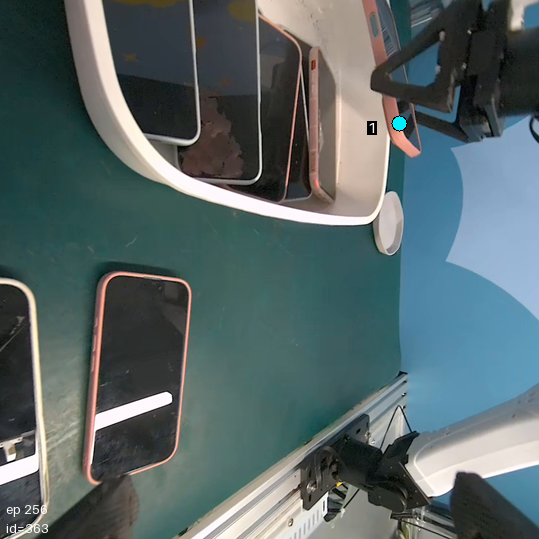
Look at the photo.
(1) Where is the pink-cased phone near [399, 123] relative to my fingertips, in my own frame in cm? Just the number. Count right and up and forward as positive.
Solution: [+8.9, +7.7, +24.9]
